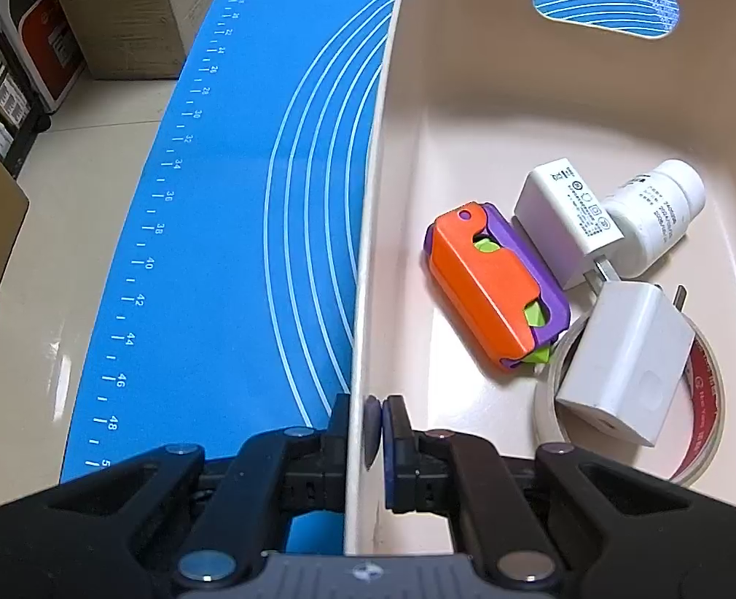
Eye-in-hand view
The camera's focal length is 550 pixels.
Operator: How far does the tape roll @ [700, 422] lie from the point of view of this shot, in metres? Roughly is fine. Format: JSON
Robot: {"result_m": 0.20}
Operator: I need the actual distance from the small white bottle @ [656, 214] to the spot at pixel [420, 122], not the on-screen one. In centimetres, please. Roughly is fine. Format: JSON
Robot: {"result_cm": 12}
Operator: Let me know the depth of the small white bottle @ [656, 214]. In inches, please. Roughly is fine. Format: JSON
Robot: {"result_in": 8}
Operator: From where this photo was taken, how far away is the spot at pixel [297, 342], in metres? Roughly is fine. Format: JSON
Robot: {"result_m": 0.23}
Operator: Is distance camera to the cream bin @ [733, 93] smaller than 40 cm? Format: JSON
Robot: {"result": true}
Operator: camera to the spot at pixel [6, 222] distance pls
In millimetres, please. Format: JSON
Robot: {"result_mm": 765}
